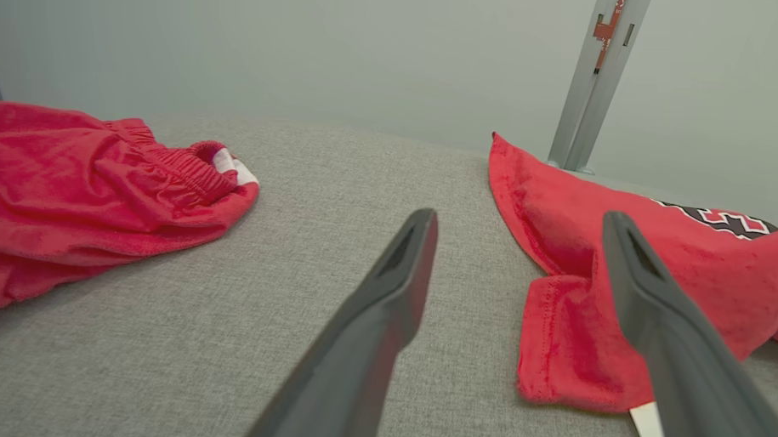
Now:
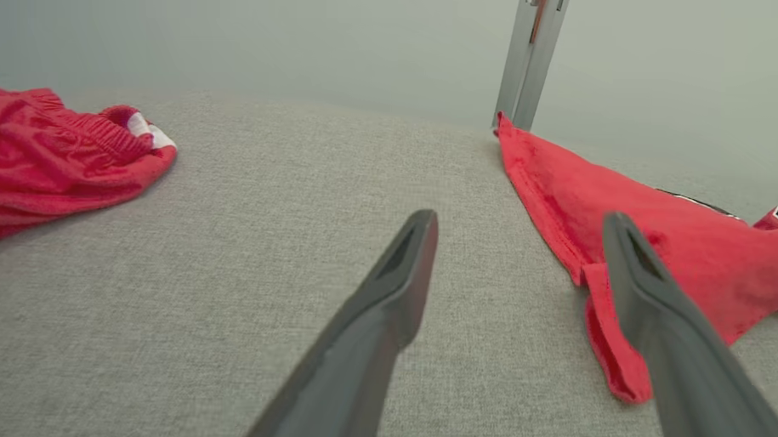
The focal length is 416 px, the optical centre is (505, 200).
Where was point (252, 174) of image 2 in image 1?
[331, 216]
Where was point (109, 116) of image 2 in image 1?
[197, 153]
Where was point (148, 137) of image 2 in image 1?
[233, 174]
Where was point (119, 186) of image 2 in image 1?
[204, 227]
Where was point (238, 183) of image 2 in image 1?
[317, 225]
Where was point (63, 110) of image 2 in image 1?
[154, 144]
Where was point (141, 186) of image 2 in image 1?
[225, 227]
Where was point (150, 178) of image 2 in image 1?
[233, 218]
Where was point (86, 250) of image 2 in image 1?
[170, 295]
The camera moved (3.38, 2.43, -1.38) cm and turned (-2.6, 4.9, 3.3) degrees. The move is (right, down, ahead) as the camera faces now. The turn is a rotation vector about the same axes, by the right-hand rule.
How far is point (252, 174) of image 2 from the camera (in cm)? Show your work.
Same point in image 1: (331, 216)
Lens distortion: small
Corrected for the turn = (331, 216) rotated by (2.6, -4.9, -3.3) degrees = (289, 209)
Disparity in x = 289 - 252 = 37 px
Pixels from centre = 289 - 505 = -216 px
Depth = (focal length * move right - pixels from centre * move ahead) / disparity = (416 * 3.38 - (-216) * (-1.38)) / 37 = (1406.08 - 298.08) / 37 = 1108 / 37 = 29.9 cm
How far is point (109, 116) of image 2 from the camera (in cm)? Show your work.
Same point in image 1: (197, 153)
Lens distortion: too large to triangulate
Depth: about 26.9 cm
